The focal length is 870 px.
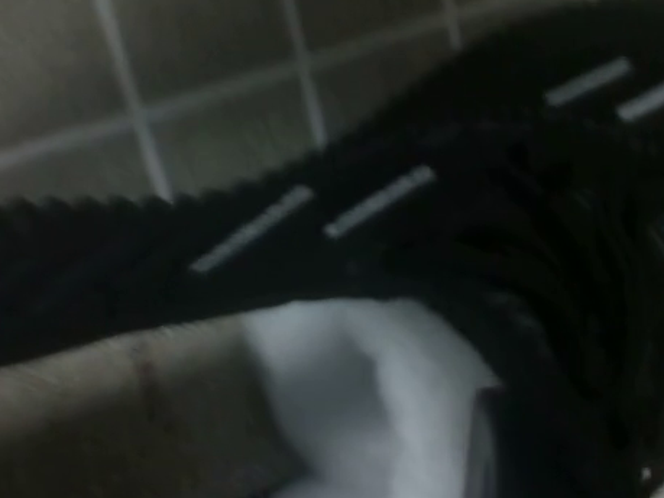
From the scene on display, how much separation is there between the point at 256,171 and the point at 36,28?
0.05 metres

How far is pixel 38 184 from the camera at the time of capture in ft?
0.56

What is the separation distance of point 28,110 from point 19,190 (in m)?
0.02

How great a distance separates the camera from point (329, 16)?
7.57 inches

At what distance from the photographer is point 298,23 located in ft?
0.62

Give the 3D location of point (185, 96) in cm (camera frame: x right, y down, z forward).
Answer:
(-3.0, -3.2, 18.2)

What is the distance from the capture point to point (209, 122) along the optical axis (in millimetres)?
185

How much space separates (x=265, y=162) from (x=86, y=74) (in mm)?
42

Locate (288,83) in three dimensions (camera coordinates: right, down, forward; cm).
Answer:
(-1.0, -3.6, 19.1)

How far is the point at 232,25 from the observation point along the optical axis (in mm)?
184

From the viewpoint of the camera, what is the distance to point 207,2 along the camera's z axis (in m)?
0.18

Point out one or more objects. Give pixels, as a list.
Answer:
- shoe [305,268]

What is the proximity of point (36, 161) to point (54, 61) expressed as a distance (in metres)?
0.02

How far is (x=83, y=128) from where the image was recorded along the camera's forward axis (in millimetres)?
174

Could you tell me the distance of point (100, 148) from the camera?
176 millimetres
